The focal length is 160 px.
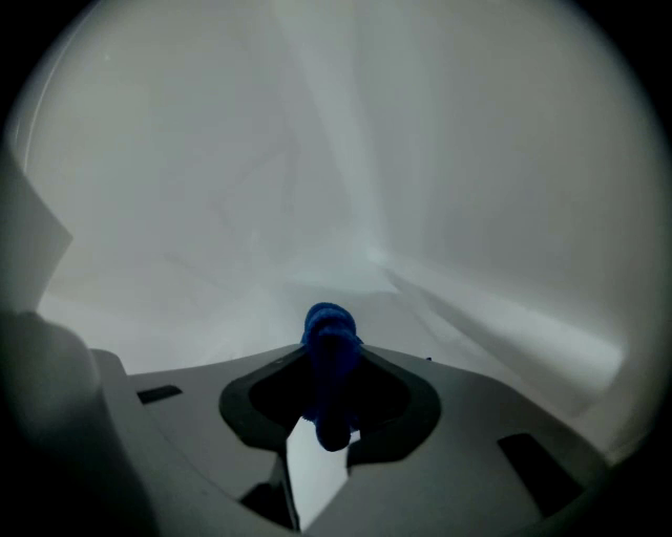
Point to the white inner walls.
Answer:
(314,189)

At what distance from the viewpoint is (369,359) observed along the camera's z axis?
0.076 metres

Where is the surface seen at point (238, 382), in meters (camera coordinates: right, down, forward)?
(-0.040, 0.047, 0.050)

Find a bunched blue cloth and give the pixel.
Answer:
[326, 327]

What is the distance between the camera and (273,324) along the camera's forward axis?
0.517ft

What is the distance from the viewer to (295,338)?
0.158 meters

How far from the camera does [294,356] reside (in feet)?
0.258

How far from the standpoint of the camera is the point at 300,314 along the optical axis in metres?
0.155

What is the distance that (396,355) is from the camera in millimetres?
79

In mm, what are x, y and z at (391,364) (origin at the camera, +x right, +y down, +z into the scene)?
(27, 49, 69)

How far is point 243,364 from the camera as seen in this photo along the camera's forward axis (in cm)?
6.3

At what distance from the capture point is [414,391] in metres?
0.048
